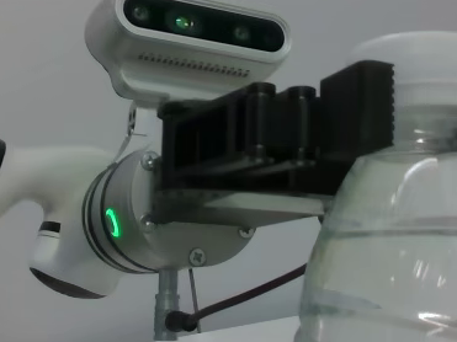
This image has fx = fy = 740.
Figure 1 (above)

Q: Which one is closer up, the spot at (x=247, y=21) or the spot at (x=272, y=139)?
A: spot at (x=272, y=139)
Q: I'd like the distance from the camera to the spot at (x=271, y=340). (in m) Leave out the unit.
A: 0.742
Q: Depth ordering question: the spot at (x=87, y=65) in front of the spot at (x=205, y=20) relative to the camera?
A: no
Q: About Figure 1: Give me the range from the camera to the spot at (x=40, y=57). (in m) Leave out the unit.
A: 0.716
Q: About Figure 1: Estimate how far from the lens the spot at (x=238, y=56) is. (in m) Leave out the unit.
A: 0.295
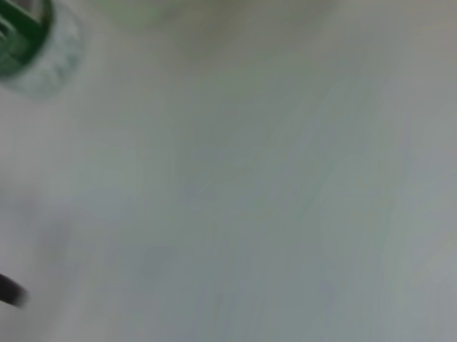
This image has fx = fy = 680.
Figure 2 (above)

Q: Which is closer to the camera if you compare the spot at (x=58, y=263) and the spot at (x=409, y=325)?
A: spot at (x=409, y=325)
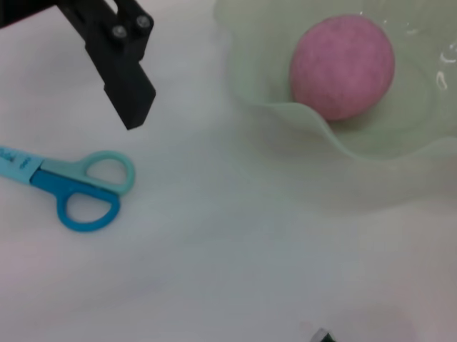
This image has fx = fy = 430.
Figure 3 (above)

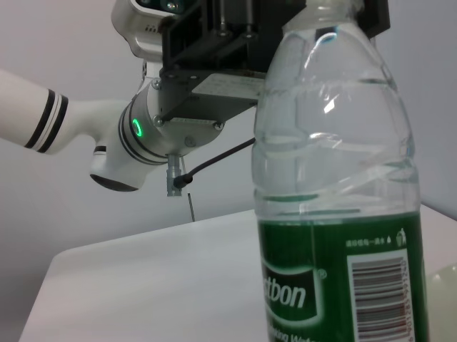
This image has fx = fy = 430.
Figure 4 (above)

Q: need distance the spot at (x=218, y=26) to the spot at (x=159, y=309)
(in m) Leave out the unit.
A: 0.447
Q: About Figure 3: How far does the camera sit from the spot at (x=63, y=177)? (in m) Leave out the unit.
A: 0.257
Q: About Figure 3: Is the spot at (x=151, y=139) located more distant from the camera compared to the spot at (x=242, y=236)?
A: yes
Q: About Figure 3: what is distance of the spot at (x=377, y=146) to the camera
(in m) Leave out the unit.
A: 0.283
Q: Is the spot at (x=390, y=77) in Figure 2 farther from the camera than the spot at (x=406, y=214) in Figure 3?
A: yes
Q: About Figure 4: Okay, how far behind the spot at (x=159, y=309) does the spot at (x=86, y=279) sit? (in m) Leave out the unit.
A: 0.100
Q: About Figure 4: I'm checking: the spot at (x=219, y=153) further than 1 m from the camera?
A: no
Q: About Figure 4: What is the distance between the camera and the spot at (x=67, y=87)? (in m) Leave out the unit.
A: 0.685
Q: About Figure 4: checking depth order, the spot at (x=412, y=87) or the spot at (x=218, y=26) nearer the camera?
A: spot at (x=218, y=26)
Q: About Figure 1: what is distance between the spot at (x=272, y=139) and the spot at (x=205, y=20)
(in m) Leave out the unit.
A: 0.170
